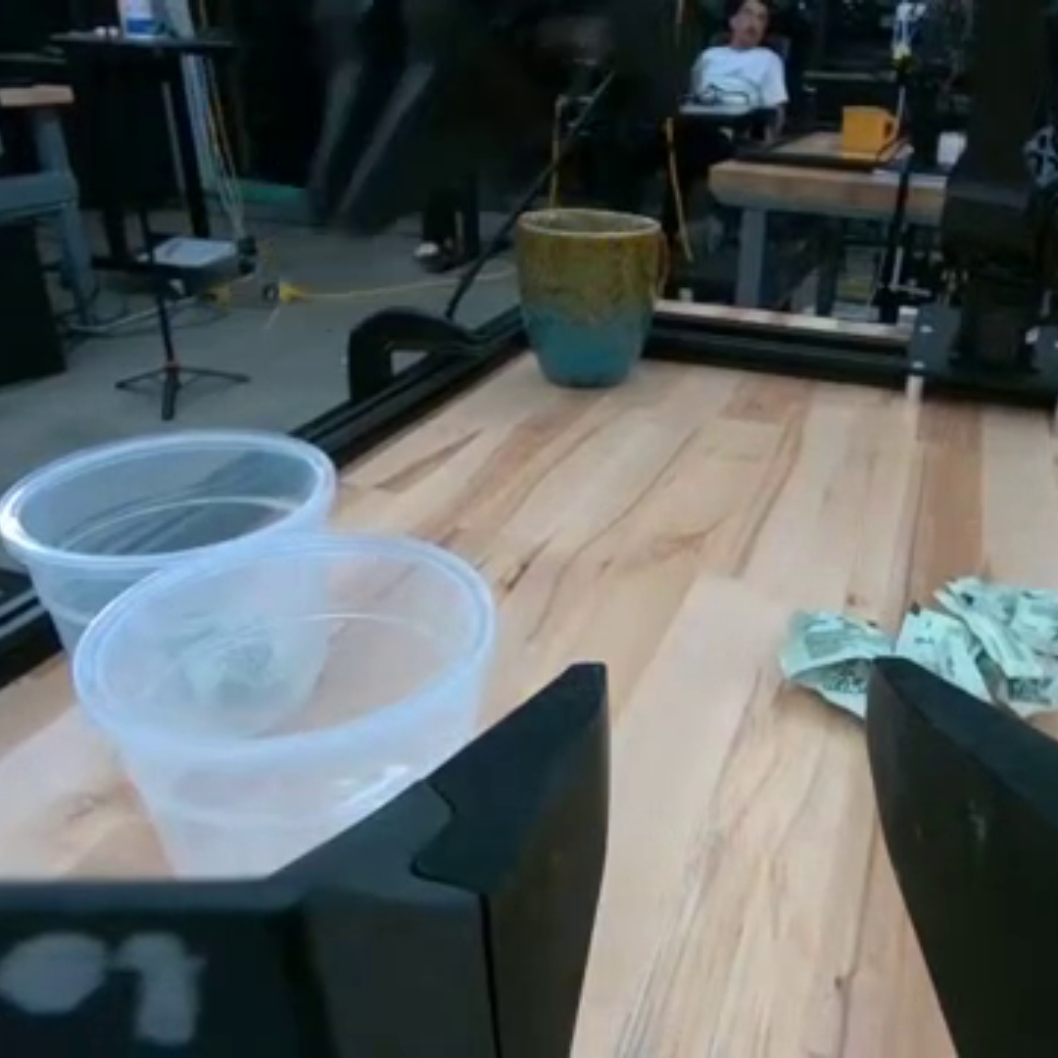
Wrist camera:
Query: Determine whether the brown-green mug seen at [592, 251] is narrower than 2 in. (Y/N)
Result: N
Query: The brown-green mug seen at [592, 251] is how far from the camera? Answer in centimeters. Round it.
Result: It's about 65 cm away.
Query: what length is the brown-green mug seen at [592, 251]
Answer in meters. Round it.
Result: Approximately 0.14 m.
